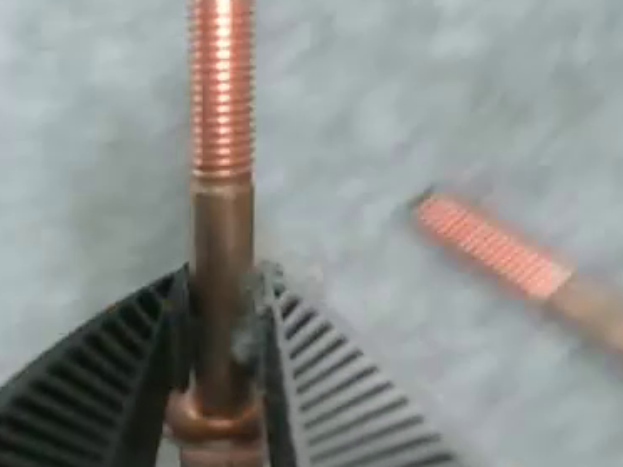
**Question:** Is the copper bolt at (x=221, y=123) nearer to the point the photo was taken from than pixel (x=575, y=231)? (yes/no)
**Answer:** Yes

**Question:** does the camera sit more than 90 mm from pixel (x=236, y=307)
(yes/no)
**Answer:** Yes

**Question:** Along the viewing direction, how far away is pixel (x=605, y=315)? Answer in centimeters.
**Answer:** Maybe 15.2 cm.

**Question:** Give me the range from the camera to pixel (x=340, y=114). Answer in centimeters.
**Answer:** That's 16.0 cm.

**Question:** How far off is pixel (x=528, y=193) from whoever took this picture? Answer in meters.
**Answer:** About 0.149 m.

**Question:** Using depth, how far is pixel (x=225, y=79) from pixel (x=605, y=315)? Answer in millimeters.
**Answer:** About 86 mm.

